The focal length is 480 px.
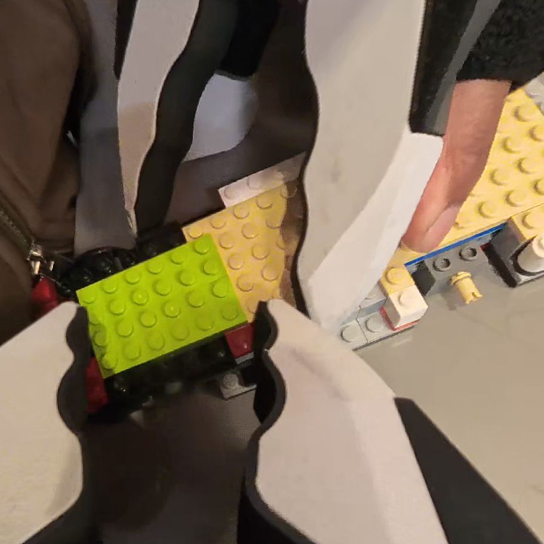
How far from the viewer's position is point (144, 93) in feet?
0.50

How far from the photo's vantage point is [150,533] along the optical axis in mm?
137

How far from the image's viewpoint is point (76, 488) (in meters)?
0.07

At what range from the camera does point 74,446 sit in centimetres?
7.3

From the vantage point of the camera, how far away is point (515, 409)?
0.15 m

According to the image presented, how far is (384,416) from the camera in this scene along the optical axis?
9.1 cm

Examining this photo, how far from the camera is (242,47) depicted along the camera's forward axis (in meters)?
0.17

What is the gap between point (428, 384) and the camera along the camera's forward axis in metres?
0.16
